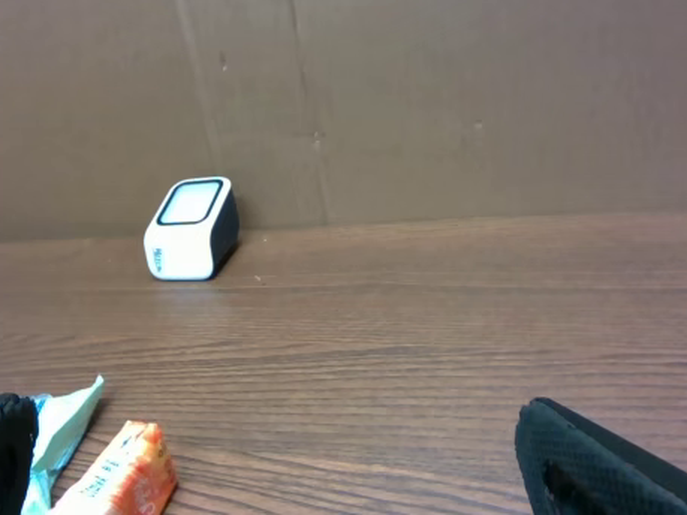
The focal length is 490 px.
tool tip to the small orange packet, in tool frame
Answer in cm. Answer: 8.9 left, then 16.1 down, then 11.4 forward
